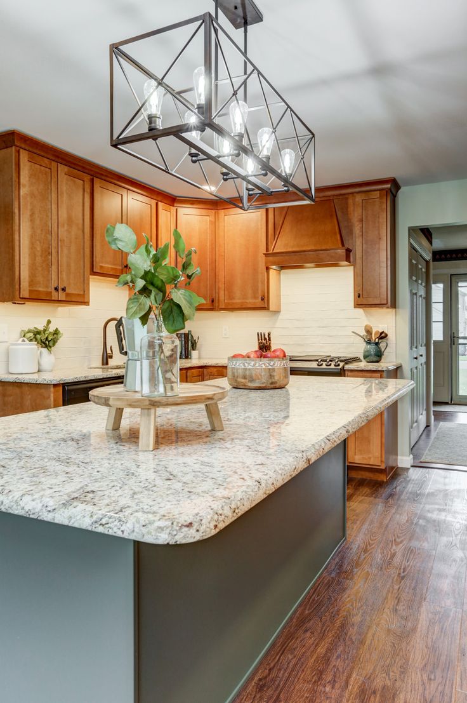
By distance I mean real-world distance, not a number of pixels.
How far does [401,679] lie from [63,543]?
138 cm

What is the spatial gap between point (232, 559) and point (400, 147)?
3.10m

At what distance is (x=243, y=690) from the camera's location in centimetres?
170

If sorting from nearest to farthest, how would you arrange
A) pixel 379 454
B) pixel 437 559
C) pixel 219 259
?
pixel 437 559
pixel 379 454
pixel 219 259

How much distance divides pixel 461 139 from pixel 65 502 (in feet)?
11.5

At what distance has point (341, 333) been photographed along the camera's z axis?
4770mm

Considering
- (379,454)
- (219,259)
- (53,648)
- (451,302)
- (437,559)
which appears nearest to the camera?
(53,648)

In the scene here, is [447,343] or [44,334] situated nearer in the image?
[44,334]

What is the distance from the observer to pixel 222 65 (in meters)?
2.52

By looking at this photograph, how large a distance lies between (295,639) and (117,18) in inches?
103

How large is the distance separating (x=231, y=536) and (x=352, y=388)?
3.74 feet

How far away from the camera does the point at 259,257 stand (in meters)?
4.75

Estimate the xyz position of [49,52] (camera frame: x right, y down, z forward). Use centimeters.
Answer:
(-86, -139, 239)

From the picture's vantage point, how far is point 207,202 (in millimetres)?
4902

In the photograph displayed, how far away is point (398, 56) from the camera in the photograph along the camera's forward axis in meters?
2.41

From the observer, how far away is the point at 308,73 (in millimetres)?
2584

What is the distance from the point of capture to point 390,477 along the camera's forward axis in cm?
420

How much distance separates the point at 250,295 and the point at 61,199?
1894 mm

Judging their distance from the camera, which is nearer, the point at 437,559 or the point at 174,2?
the point at 174,2

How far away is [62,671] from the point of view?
1.05m

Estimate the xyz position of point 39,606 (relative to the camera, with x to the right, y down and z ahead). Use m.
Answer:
(-0.40, 0.53, 1.06)

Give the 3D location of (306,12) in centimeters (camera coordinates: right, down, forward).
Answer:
(30, -138, 210)

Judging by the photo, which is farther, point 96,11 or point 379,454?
point 379,454
